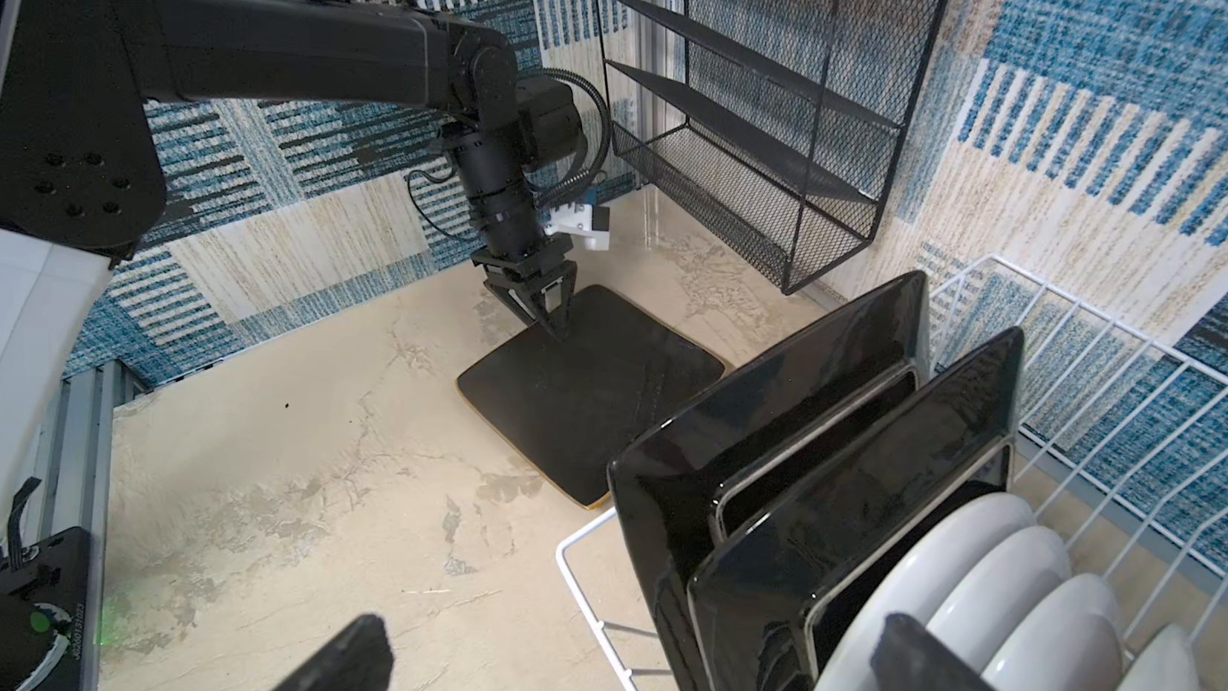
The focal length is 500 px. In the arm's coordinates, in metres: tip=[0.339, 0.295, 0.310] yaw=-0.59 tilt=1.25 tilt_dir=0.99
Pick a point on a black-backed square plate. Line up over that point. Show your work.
Black-backed square plate: pixel (575, 396)
Where the gripper would land: below the image
Offset right in the image: about -0.069 m
Offset up in the image: about 0.304 m
Image right, in the arm's axes = (cos(yaw), sin(yaw)) = (cos(-0.59), sin(-0.59)) = (0.831, -0.556)
Image up, in the arm's axes = (-sin(yaw), cos(yaw)) = (0.556, 0.831)
Move = offset right * image right + offset up * image up = -0.069 * (0.831, -0.556) + 0.304 * (0.556, 0.831) = (0.112, 0.291) m
New position = tip + move = (0.339, 0.295) + (0.112, 0.291) = (0.451, 0.586) m
Distance to move = sqrt(0.112^2 + 0.291^2) = 0.312 m
Lined up already (within 0.02 m)? 0.312 >= 0.02, so no
